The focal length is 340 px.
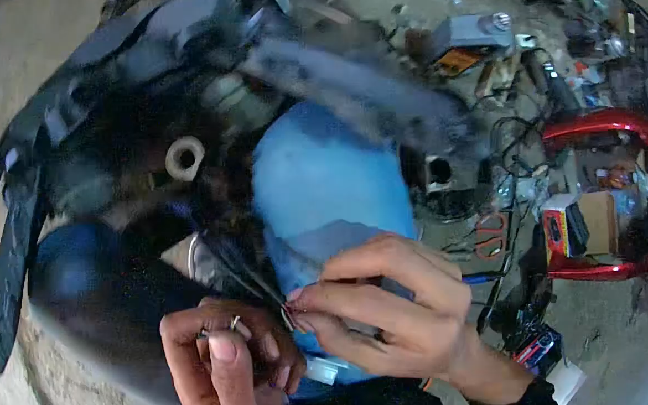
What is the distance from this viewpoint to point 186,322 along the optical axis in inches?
6.38

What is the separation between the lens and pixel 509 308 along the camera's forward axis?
0.731 m

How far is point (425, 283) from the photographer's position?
0.181 metres

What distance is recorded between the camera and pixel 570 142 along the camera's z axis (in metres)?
0.718

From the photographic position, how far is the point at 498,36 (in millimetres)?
462

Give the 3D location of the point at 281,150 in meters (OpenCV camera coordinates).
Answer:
(-0.028, -0.035, 0.224)

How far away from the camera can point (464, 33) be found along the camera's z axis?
1.577 ft

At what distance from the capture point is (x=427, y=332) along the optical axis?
0.170 meters

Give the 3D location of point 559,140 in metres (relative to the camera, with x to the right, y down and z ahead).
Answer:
(0.606, -0.160, 0.702)

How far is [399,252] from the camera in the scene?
0.589 ft

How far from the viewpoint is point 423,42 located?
641 mm

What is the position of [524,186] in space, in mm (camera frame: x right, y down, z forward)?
(476, -41, 699)
